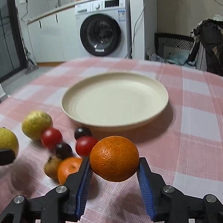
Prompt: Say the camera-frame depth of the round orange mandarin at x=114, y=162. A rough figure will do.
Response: 9 cm

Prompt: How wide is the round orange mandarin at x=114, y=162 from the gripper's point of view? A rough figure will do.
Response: 3 cm

